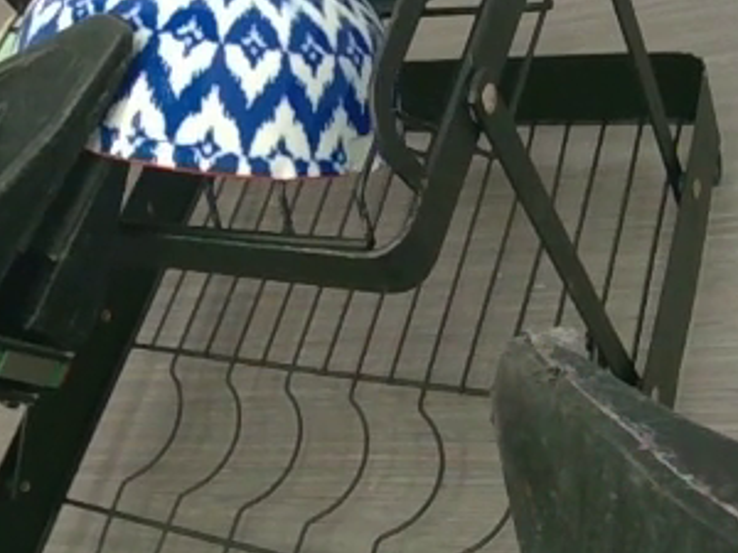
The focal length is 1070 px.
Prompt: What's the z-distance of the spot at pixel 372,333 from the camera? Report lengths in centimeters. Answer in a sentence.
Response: The distance between the lens and the spot at pixel 372,333 is 51.6 centimeters.

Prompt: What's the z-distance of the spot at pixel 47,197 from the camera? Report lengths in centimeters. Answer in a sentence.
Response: The distance between the lens and the spot at pixel 47,197 is 23.9 centimeters.

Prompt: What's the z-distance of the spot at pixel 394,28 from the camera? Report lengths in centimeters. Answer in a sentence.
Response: The distance between the lens and the spot at pixel 394,28 is 25.7 centimeters.

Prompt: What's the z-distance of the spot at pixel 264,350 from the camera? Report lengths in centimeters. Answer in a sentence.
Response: The distance between the lens and the spot at pixel 264,350 is 53.9 centimeters.

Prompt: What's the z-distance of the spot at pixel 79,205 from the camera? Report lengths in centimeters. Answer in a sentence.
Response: The distance between the lens and the spot at pixel 79,205 is 25.0 centimeters.

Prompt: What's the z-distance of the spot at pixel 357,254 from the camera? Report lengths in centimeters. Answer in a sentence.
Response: The distance between the lens and the spot at pixel 357,254 is 25.8 centimeters.

